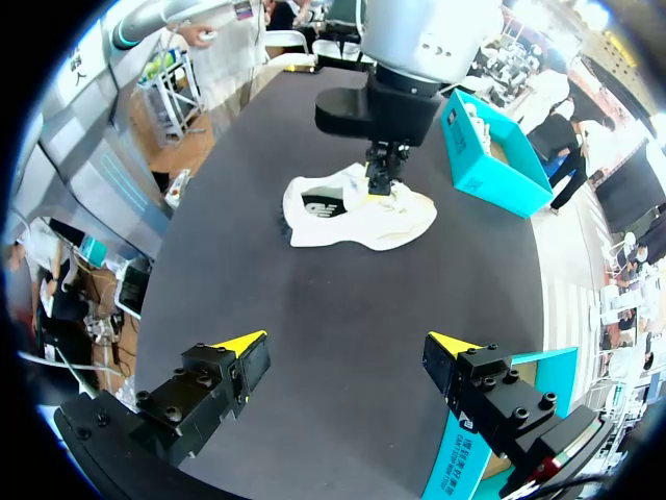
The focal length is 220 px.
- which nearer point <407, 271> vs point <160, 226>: Point <407, 271>
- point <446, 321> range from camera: 38.0cm
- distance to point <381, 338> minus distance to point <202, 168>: -7.0cm
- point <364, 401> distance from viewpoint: 31.1cm
